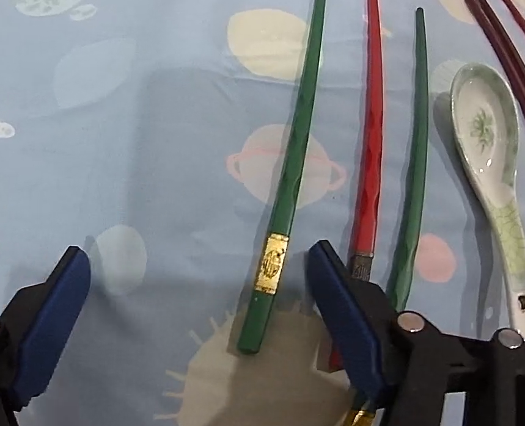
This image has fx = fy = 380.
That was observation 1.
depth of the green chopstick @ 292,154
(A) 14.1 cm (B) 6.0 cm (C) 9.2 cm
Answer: (A)
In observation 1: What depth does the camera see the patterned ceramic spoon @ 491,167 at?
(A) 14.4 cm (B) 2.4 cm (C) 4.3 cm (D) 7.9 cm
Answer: (A)
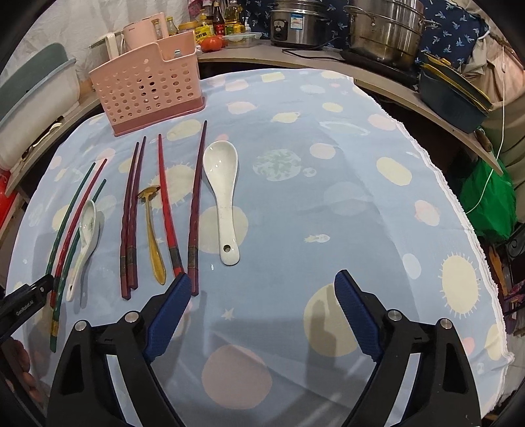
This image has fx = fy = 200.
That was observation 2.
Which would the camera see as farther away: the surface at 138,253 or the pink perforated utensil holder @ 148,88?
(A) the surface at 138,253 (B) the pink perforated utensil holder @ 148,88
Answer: (B)
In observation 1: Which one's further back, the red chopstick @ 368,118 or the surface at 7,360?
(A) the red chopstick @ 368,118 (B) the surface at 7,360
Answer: (A)
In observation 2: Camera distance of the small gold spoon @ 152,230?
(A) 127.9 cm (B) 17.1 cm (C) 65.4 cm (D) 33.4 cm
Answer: (B)
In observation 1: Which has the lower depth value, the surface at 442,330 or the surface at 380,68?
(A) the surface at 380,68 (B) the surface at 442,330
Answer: (B)
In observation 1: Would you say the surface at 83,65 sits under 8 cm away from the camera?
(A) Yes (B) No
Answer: (B)
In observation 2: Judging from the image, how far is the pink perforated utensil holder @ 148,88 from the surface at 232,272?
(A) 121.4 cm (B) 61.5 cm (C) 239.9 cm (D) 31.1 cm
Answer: (D)
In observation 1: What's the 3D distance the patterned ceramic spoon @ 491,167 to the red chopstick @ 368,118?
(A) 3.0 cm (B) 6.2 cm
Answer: (B)
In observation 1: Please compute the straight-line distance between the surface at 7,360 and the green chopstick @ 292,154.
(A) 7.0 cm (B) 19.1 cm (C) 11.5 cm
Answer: (C)
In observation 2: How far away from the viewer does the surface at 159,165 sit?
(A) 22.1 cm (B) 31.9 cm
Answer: (A)
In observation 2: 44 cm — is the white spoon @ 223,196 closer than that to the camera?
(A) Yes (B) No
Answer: (A)
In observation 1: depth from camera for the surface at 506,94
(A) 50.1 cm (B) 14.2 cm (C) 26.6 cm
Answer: (B)
